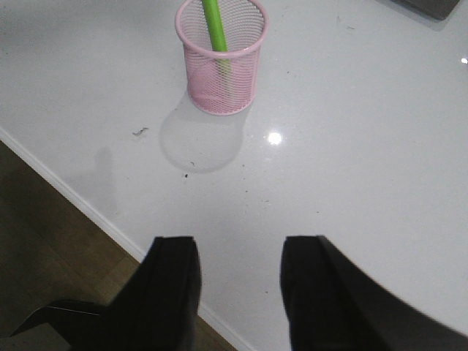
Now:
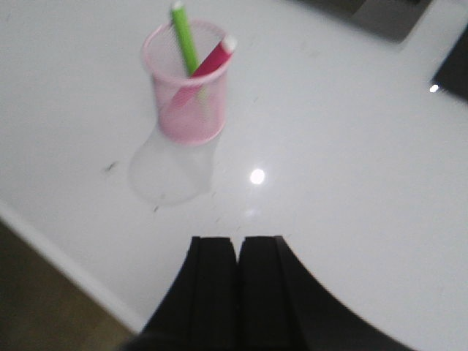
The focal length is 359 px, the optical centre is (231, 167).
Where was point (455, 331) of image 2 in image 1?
out of view
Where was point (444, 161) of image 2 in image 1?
out of view
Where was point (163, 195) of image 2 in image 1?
[191, 165]
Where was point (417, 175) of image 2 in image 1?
[453, 162]
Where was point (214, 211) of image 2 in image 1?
[242, 185]
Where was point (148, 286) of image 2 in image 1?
hidden
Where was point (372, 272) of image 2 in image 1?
[397, 258]
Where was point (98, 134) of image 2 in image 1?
[128, 98]
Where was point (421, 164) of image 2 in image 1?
[459, 152]
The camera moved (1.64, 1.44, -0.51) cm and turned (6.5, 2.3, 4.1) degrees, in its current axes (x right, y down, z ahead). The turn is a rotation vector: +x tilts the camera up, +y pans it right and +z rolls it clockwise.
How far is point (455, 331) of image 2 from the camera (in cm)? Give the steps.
In image 1: out of view, so can't triangulate
Depth by eye ≈ 31.8 cm
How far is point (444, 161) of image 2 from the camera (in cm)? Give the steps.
In image 1: out of view, so can't triangulate
Depth by eye ≈ 42.1 cm
